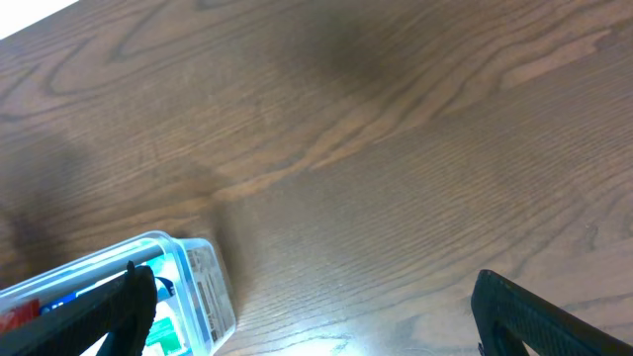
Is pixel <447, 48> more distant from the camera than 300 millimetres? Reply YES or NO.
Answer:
YES
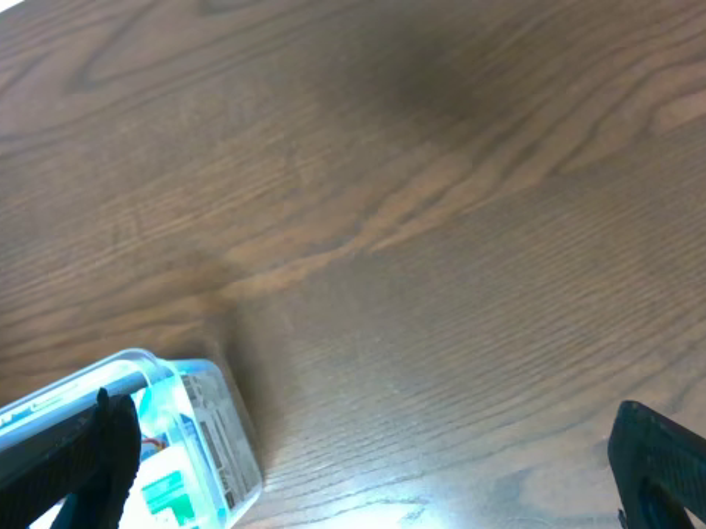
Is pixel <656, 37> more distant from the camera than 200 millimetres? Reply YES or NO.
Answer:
YES
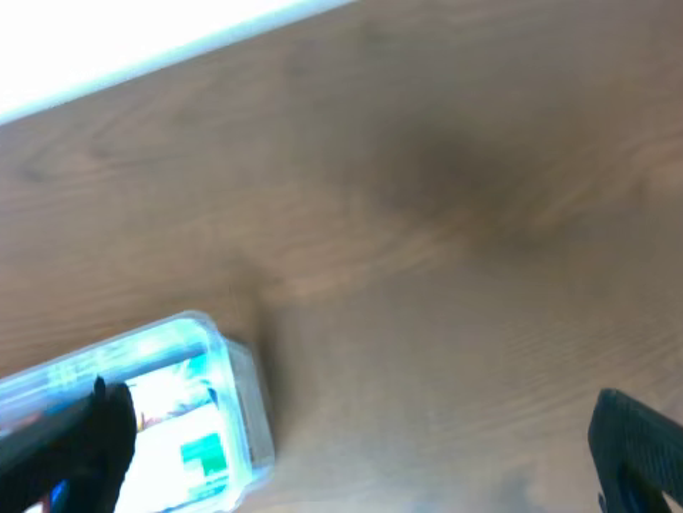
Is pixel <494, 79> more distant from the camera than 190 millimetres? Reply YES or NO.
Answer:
YES
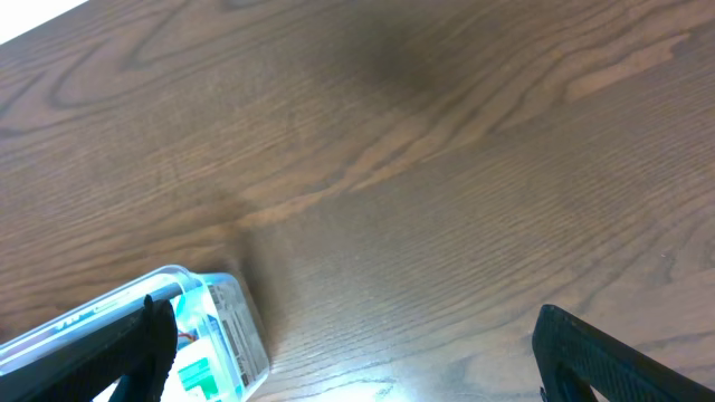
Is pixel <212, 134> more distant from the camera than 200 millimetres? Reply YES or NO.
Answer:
YES
